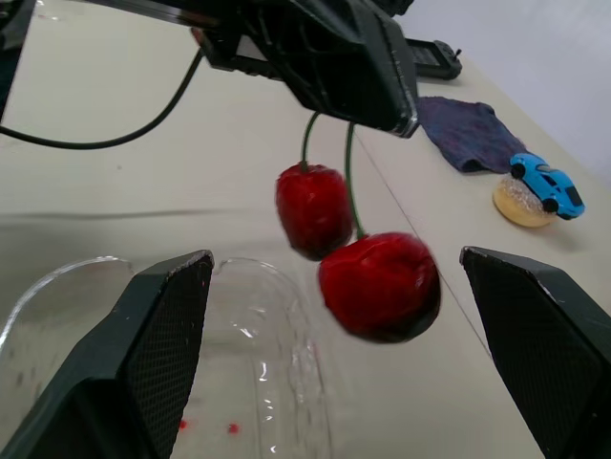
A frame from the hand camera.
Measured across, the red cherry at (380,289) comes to 2.6 centimetres.
